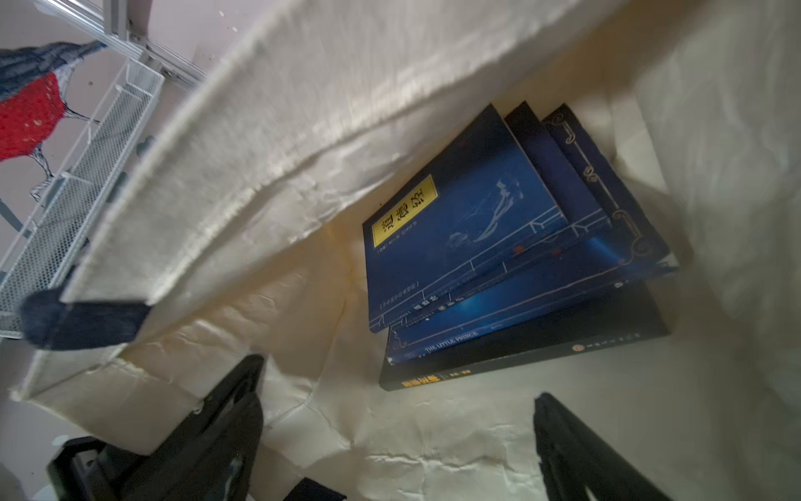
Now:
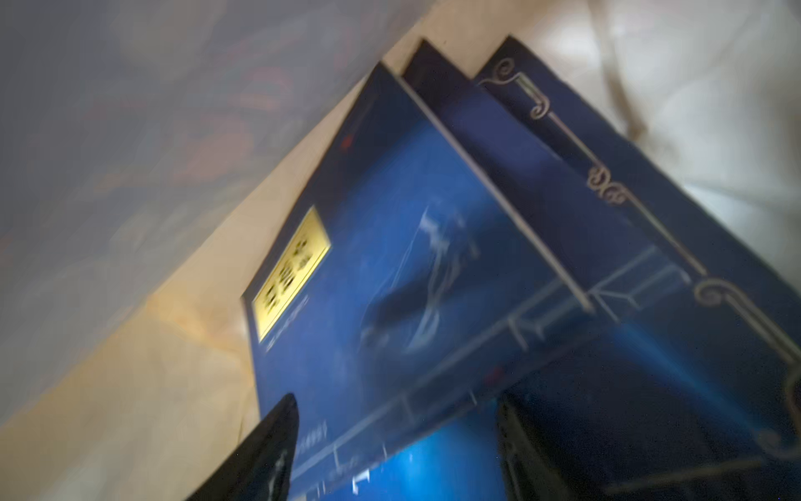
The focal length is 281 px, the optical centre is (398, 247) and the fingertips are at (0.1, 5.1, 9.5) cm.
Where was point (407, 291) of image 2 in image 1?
[482, 215]
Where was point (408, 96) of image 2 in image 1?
[503, 124]
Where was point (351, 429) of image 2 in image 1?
[435, 281]
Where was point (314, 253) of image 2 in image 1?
[426, 199]
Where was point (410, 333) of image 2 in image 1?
[480, 233]
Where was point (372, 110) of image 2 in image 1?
[480, 129]
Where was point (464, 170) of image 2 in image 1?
[524, 161]
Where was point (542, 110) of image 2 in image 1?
[571, 140]
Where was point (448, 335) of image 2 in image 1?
[500, 232]
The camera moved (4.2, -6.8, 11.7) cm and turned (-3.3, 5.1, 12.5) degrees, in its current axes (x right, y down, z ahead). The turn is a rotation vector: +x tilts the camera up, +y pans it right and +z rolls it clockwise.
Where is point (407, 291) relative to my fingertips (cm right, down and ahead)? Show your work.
Match in image 1: (482, 215)
Lens distortion: small
Corrected for the turn = (482, 215) rotated by (3.3, -5.1, -12.5) degrees = (446, 185)
Parallax in y = 185 - 291 = -106 px
Pixels from centre = 185 - 247 = -62 px
Depth = (focal length * move down - pixels from centre * move ahead) / parallax = (281 * (-6.8) - (-62) * 11.7) / (-106) = (-1910.8 - (-725.4)) / (-106) = -1185.4 / (-106) = 11.2 cm
Right of the camera = (x - centre x) * depth / focal length = (407 - 398) * 11.2 / 281 = 0.4 cm
Down from the camera = (y - centre y) * depth / focal length = (291 - 247) * 11.2 / 281 = 1.8 cm
From the fingertips = (right, down, depth) - fingertips = (0.4, 1.8, 11.2) - (0.1, 5.1, 9.5) = (0.3, -3.3, 1.7) cm
Between the fingers? no
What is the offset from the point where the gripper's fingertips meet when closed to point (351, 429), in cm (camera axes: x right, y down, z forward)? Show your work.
Match in image 1: (435, 281)
Lens distortion: small
Corrected for the turn = (435, 281) rotated by (3.3, -5.1, -12.5) degrees = (414, 259)
Parallax in y = 259 - 429 = -170 px
Pixels from centre = 259 - 247 = 12 px
Depth = (focal length * move down - pixels from centre * move ahead) / parallax = (281 * (-6.8) - 12 * 11.7) / (-170) = (-1910.8 - 140.4) / (-170) = -2051.2 / (-170) = 12.1 cm
Right of the camera ≈ -2.0 cm
Down from the camera ≈ 7.3 cm
From the fingertips = (right, down, depth) - fingertips = (-2.0, 7.3, 12.1) - (0.1, 5.1, 9.5) = (-2.1, 2.2, 2.6) cm
Between the fingers? no
